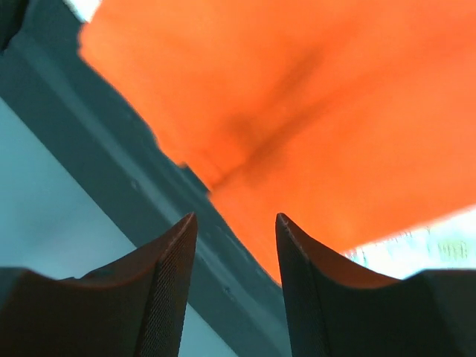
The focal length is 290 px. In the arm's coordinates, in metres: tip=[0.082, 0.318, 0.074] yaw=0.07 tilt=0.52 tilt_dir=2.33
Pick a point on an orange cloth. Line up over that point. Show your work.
Orange cloth: pixel (324, 111)
Going straight down, the gripper lands at: (261, 181)
Gap right in the image ≈ 0.032 m
Gap up in the image ≈ 0.045 m
Image right, in the arm's axes = (cos(yaw), sin(yaw)) = (cos(0.07), sin(0.07)) = (0.998, 0.070)
Image up, in the arm's axes = (-sin(yaw), cos(yaw)) = (-0.070, 0.998)
Move = gap right × image right + gap up × image up = 0.032 × (0.998, 0.070) + 0.045 × (-0.070, 0.998) = (0.029, 0.047) m
New position = tip + move = (0.082, 0.318) + (0.029, 0.047) = (0.111, 0.365) m
Distance to move = √(0.029² + 0.047²) = 0.055 m
Lined up before the move (within 0.02 m)? 0.055 ≥ 0.02, so no
